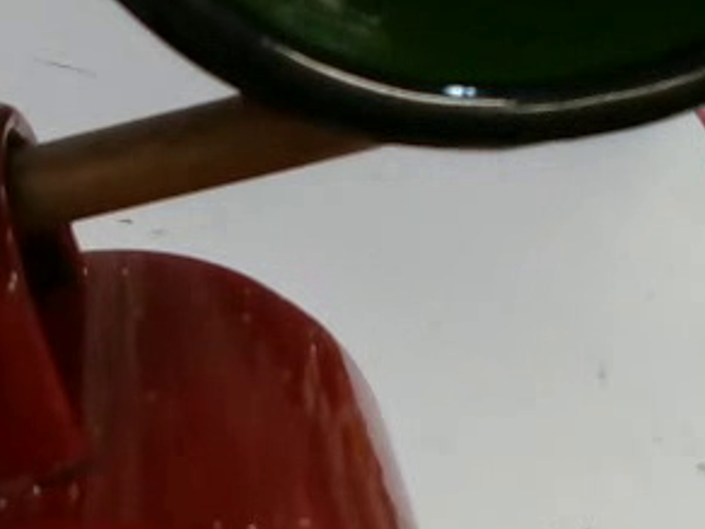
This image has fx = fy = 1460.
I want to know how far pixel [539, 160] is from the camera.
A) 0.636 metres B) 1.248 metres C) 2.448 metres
A
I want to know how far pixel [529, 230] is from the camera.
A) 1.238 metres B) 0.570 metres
B
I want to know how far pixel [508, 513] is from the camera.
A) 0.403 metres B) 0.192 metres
A
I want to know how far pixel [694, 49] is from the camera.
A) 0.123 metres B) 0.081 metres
A
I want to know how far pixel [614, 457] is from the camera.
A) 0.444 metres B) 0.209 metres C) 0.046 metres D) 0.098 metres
A
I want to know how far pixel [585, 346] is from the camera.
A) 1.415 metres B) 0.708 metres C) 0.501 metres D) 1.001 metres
C
